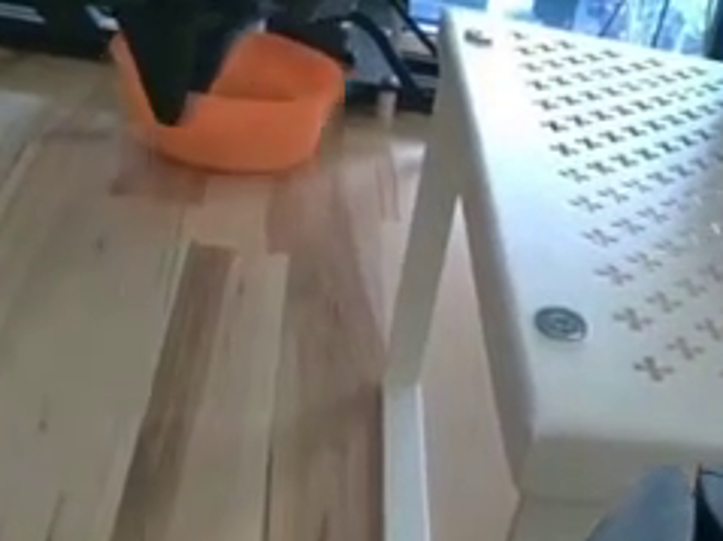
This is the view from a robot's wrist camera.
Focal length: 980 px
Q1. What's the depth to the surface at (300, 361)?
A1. Around 16.5 inches.

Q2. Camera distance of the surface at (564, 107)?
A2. About 10.7 inches from the camera.

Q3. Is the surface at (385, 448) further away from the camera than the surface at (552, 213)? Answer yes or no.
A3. yes

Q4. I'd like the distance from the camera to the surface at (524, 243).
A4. It's roughly 7.6 inches from the lens.

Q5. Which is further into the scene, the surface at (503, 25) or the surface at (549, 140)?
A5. I'd go with the surface at (503, 25).

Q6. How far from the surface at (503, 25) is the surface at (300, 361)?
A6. About 6.4 inches.

